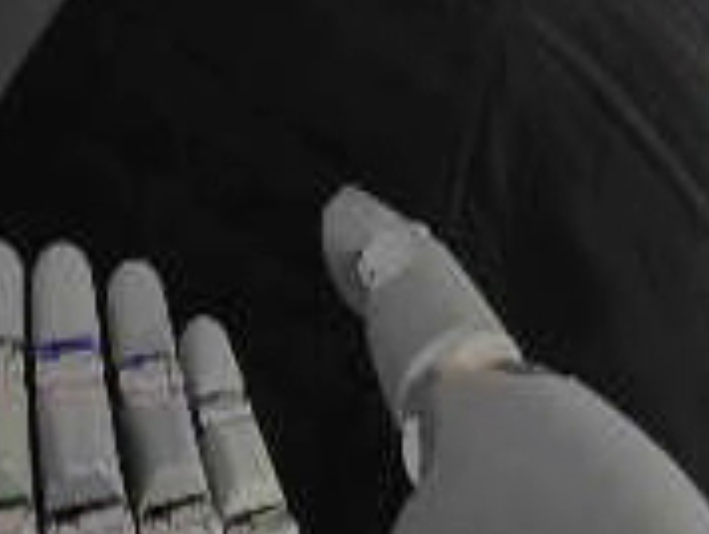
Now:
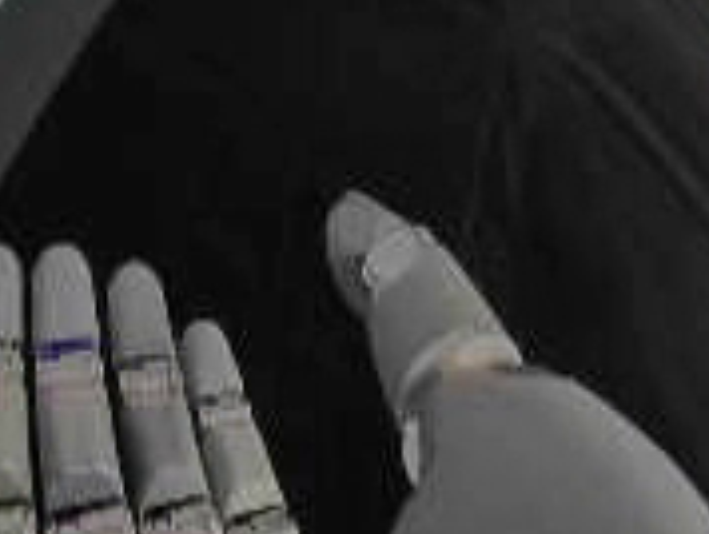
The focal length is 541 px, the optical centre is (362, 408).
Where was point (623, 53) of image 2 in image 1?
[614, 45]
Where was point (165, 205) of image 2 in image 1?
[146, 193]
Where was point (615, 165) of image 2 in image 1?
[606, 156]
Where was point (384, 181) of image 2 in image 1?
[379, 174]
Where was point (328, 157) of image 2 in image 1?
[323, 149]
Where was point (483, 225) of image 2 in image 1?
[473, 215]
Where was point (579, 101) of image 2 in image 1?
[570, 92]
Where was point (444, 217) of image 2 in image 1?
[437, 211]
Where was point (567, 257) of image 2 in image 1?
[558, 248]
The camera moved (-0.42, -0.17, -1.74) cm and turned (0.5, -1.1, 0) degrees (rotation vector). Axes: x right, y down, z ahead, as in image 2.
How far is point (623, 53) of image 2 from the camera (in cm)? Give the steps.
Match in image 1: (614, 45)
Lens distortion: too large to triangulate
Depth ≈ 125.9 cm
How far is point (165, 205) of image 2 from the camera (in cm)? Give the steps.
Match in image 1: (146, 193)
Lens distortion: too large to triangulate
Depth ≈ 65.0 cm
